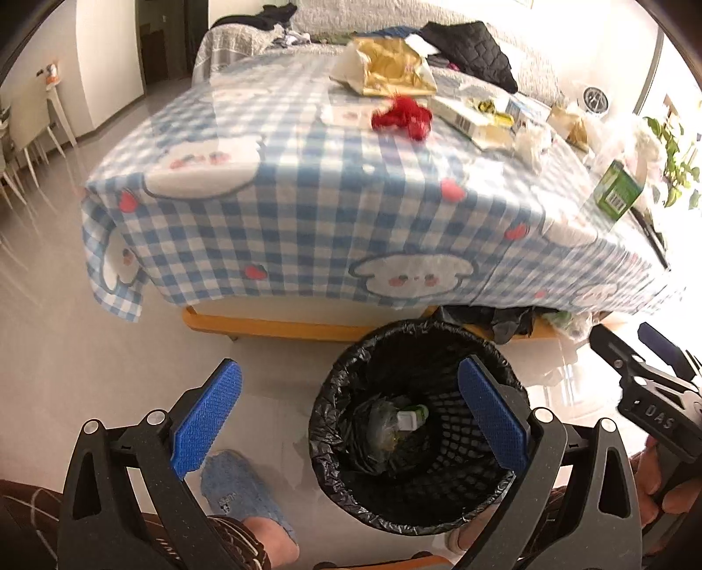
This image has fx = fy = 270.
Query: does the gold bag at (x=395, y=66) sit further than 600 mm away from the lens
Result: no
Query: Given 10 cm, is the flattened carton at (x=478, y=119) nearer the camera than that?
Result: no
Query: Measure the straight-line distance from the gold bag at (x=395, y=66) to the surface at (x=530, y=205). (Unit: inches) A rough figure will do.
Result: 11 in
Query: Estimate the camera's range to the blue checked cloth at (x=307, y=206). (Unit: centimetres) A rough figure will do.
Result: 19 cm
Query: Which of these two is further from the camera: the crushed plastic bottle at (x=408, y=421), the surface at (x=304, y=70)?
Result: the crushed plastic bottle at (x=408, y=421)
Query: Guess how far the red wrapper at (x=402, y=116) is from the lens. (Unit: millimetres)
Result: 206 mm
